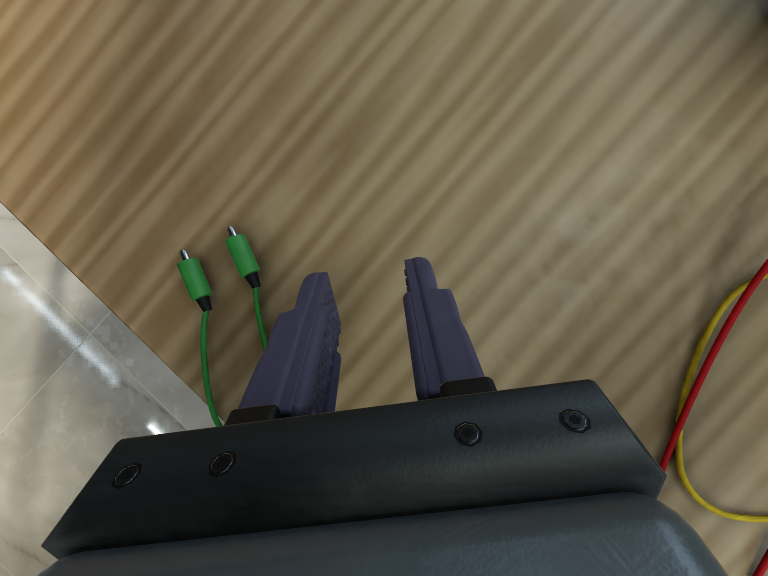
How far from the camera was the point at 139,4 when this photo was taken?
0.821ft

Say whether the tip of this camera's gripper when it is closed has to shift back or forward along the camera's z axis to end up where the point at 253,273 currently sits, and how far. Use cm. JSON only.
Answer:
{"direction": "forward", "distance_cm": 8.7}

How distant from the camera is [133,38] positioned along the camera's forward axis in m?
0.251

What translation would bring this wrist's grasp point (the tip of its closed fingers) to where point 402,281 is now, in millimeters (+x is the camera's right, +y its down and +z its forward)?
(19, -7, 92)

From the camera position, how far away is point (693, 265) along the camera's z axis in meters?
0.236

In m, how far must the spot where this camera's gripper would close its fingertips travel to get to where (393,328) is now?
0.098

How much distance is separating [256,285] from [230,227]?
0.147 feet

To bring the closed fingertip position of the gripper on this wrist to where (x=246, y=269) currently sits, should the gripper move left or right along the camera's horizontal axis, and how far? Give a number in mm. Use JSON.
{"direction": "left", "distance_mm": 89}

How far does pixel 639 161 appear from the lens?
0.236 metres

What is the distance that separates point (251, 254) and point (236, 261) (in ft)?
0.036

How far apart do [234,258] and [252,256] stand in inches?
0.46

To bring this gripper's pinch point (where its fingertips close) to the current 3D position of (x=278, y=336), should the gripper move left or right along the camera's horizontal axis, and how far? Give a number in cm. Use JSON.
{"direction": "left", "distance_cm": 2.8}

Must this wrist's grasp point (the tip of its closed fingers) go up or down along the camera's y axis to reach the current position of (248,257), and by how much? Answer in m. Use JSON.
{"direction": "up", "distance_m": 0.023}

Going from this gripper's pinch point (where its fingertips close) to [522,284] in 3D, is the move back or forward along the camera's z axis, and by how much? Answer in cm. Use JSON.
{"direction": "forward", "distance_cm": 8.8}

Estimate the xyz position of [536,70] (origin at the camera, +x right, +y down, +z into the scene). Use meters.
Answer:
(0.106, -0.151, 0.238)

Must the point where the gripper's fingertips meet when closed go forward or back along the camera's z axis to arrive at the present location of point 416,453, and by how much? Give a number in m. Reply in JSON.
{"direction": "back", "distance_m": 0.097}

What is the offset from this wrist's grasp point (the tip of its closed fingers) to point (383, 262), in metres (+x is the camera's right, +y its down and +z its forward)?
(0.005, -0.020, 0.092)

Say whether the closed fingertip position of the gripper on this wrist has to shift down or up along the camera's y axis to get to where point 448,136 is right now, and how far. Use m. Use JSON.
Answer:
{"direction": "up", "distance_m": 0.109}

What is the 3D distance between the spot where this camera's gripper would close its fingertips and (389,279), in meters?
0.093

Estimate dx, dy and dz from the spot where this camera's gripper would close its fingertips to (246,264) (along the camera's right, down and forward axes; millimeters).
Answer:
(-89, -18, 84)
